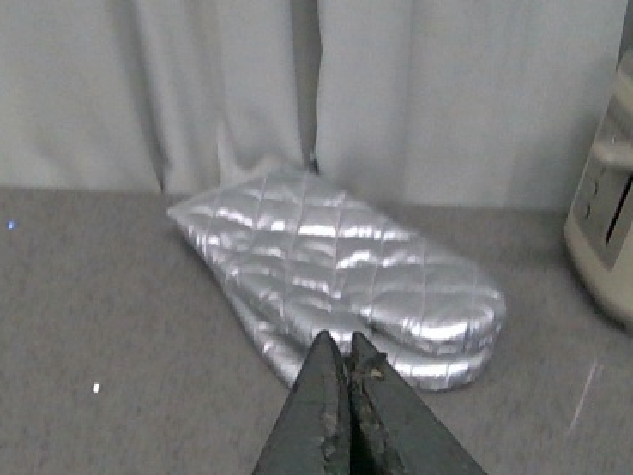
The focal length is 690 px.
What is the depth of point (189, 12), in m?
0.596
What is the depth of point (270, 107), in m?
0.622
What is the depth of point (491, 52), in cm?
58.4
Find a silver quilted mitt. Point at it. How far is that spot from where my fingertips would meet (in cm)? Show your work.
Where the fingertips would meet: pixel (334, 340), depth ≈ 10.2 cm
Silver quilted mitt: pixel (306, 261), depth ≈ 53.9 cm
Forward = object depth - fingertip depth = 53.9 - 10.2 = 43.7 cm
Right of the fingertips ≈ 2.2 cm
Down from the fingertips ≈ 1.7 cm
Distance = sqrt(forward^2 + right^2 + down^2) = sqrt(43.7^2 + 2.2^2 + 1.7^2) = 43.8 cm
